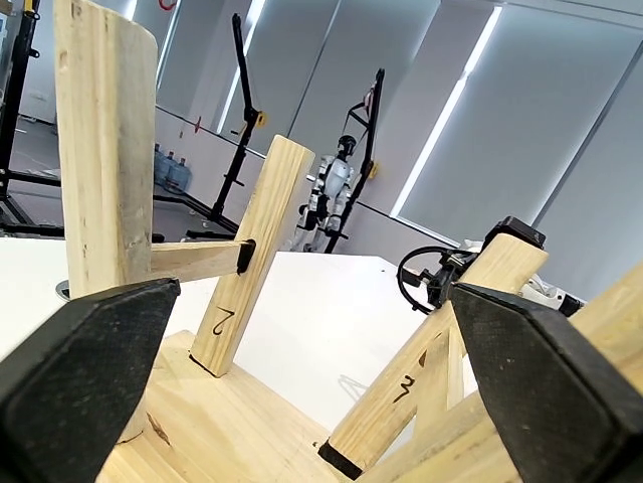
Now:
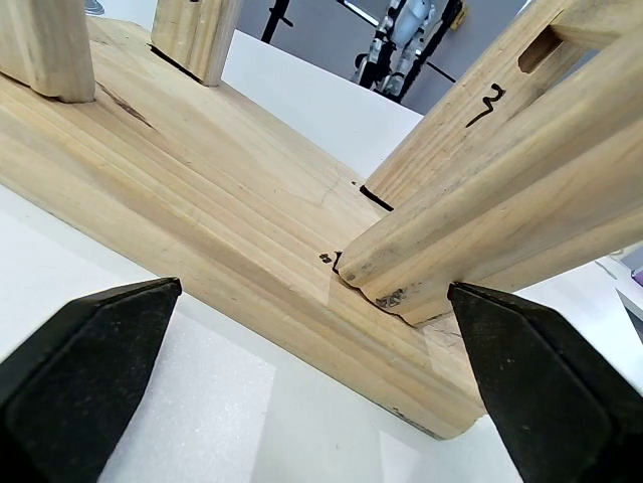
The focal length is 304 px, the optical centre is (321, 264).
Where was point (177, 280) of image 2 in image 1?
out of view
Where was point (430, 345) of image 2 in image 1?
out of view
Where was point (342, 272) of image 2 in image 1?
out of view
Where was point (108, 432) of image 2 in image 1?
on the gripper
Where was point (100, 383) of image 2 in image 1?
on the gripper
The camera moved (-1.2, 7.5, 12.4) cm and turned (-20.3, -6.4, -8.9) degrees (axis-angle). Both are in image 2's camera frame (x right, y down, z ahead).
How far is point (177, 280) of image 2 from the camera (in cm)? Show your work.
Same point in image 1: out of view, so can't triangulate
Depth ≈ 10.1 cm
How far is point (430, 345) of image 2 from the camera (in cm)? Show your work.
Same point in image 1: out of view, so can't triangulate
Depth ≈ 10.9 cm
